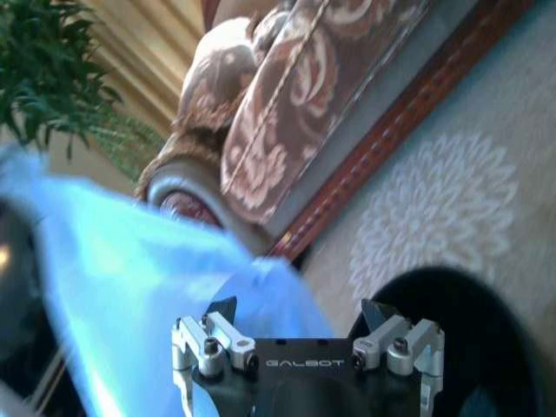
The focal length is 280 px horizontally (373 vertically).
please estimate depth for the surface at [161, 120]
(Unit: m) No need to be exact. around 2.56 meters
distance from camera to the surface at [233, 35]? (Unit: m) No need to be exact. around 1.11 meters
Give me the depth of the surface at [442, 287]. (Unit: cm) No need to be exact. around 35 centimeters
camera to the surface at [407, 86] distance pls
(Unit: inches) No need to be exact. around 28 inches
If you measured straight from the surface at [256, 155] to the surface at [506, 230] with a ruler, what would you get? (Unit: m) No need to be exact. around 0.57 meters
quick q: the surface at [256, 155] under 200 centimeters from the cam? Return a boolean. true
